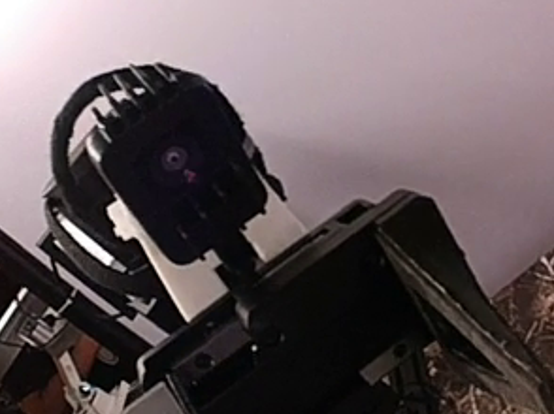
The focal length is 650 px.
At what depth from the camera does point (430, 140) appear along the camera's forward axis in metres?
0.709

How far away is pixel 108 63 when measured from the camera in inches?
26.83

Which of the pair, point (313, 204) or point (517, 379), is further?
point (313, 204)

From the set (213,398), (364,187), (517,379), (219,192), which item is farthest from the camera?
(364,187)

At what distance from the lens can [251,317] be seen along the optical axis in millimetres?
195

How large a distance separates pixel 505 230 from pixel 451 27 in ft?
0.862

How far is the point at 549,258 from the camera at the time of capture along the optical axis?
0.710 metres

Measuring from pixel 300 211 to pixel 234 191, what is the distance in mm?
565

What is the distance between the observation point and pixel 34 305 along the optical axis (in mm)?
1001

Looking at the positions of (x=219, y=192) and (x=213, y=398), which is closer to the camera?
(x=219, y=192)

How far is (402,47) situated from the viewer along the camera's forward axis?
0.665 meters

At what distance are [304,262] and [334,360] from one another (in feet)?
0.121

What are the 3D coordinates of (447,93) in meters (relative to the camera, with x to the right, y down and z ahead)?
(0.185, -0.126, 0.684)

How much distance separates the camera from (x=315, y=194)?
741 mm

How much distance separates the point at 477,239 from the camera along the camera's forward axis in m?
0.762

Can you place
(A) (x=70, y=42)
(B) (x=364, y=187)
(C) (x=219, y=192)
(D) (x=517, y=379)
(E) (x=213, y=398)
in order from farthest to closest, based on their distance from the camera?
1. (B) (x=364, y=187)
2. (A) (x=70, y=42)
3. (E) (x=213, y=398)
4. (C) (x=219, y=192)
5. (D) (x=517, y=379)

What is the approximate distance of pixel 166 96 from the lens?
16.4 cm

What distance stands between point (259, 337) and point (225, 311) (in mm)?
19

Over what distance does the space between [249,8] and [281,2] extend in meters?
0.034

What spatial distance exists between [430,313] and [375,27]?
0.517 metres

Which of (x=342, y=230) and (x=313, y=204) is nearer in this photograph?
(x=342, y=230)

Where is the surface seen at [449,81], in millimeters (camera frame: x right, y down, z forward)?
(186, -138, 679)

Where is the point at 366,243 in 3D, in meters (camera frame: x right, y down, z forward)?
(0.028, 0.012, 0.201)
